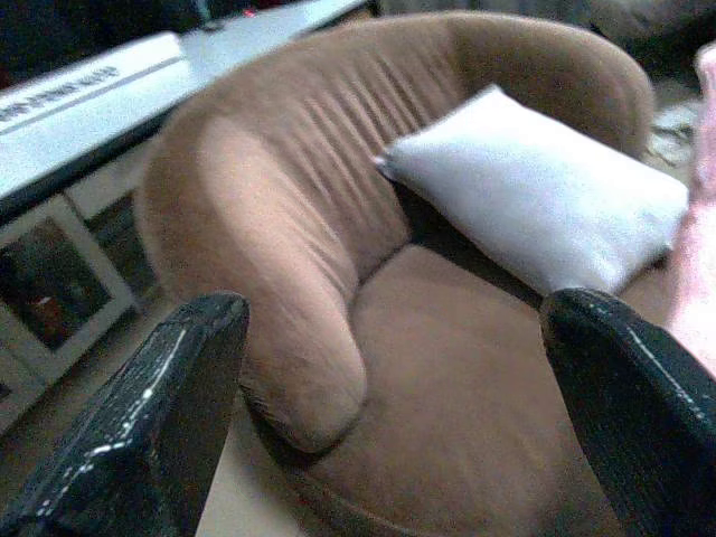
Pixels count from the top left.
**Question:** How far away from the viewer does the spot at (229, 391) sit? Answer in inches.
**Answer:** 3.6

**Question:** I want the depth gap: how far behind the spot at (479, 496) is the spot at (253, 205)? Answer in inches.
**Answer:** 3.3

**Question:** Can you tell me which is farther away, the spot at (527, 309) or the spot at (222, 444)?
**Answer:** spot at (527, 309)

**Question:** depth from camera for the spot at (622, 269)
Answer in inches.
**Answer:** 21.6

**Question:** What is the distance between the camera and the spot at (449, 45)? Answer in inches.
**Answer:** 32.5

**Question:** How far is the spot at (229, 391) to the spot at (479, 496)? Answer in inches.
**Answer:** 18.2

